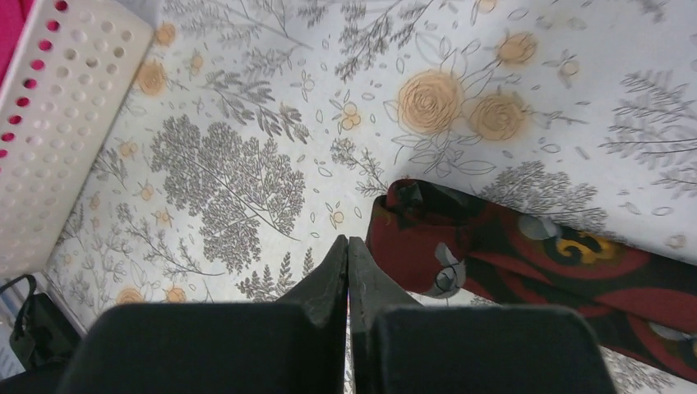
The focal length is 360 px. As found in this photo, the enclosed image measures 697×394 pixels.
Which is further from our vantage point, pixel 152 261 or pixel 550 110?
pixel 152 261

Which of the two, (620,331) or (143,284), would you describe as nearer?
(620,331)

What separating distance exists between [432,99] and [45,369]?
388 millimetres

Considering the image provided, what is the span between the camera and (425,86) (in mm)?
217

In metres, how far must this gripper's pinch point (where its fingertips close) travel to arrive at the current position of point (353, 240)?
0.013

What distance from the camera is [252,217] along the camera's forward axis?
263mm

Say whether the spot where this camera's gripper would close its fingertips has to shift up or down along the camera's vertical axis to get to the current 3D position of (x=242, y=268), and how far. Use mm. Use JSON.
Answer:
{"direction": "down", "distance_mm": 32}

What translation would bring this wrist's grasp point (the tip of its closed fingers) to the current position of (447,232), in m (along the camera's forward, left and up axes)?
(0.021, -0.047, 0.003)

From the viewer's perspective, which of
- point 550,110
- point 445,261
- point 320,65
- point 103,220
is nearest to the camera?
point 445,261

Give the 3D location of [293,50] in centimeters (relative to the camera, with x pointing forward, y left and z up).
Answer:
(25.1, 4.2, 10.7)

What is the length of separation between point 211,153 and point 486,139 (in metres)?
0.201

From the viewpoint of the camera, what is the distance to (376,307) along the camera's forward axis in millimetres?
77

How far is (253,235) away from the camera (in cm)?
26.2

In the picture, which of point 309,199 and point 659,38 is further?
point 309,199

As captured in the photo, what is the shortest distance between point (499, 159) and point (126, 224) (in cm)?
30.6

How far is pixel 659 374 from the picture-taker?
0.574 feet

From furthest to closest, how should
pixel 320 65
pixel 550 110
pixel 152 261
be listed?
pixel 152 261
pixel 320 65
pixel 550 110

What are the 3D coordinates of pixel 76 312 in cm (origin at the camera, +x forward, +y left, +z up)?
(33.7, 26.5, -10.7)

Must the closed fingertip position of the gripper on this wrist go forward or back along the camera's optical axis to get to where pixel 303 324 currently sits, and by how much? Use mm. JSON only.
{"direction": "back", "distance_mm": 111}

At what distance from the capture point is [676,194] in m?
0.173

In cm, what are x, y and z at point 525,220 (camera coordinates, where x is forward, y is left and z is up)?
(18.8, -9.2, -1.0)

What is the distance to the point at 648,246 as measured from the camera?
0.176 m

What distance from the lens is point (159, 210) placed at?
0.975 ft

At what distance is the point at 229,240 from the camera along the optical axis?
0.270 m

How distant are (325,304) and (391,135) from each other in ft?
0.537

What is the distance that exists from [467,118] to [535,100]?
0.121 ft

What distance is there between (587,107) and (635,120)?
0.023 m
